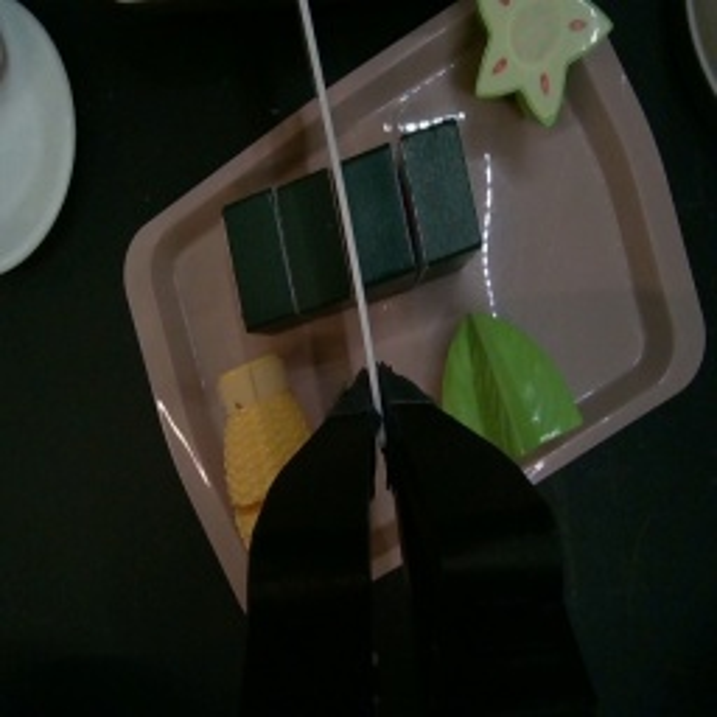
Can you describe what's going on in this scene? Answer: A black gripper holds a thin, pale, blade-like object over a pinkish tray on a dark surface. On the tray are a dark green block divided into sections, a yellow textured piece, a leaf-shaped piece and a star-shaped piece. Parts of pale, rounded dishes show at the edges.
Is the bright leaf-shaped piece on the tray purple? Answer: No, it's green.
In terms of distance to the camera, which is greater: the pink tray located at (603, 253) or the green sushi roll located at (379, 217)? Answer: pink tray
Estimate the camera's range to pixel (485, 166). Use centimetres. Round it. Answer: 19
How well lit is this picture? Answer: It is dimly lit, with a few bright reflections on the glossy tray.
